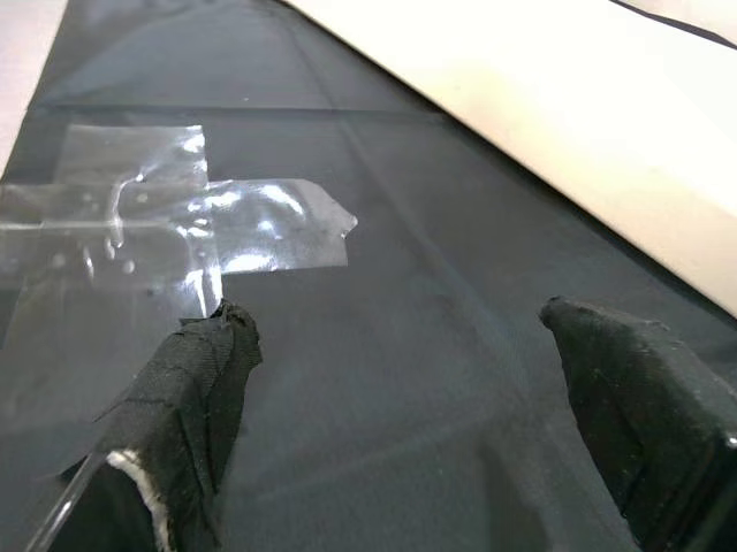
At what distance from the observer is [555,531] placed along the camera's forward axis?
14.1 cm

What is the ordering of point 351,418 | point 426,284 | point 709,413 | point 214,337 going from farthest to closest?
point 426,284 → point 351,418 → point 214,337 → point 709,413

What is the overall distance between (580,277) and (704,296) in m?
0.07

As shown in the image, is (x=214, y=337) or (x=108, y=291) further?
(x=108, y=291)

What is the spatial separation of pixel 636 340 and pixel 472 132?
0.834 feet

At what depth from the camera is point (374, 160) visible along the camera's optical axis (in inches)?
10.29

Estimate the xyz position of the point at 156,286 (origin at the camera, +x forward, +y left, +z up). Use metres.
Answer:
(0.169, 0.080, -0.005)

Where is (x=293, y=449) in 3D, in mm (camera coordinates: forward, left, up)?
(141, 25, -53)

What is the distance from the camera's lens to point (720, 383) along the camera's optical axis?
2.55 inches

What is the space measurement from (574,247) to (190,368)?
0.716 feet

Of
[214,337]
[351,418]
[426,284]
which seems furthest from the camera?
[426,284]

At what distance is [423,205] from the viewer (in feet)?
0.80

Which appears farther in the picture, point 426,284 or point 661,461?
point 426,284

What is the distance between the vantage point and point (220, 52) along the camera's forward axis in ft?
1.00

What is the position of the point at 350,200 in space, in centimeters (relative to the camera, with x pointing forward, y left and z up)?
(23.4, 1.2, 3.6)

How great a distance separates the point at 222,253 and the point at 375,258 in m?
0.07

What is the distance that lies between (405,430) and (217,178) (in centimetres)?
14.3

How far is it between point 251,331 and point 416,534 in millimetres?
82

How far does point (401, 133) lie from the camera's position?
0.28 m

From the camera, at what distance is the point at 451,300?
201 millimetres

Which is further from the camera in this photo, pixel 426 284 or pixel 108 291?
pixel 426 284

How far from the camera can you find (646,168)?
225 mm

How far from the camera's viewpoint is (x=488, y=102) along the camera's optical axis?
27.1 centimetres
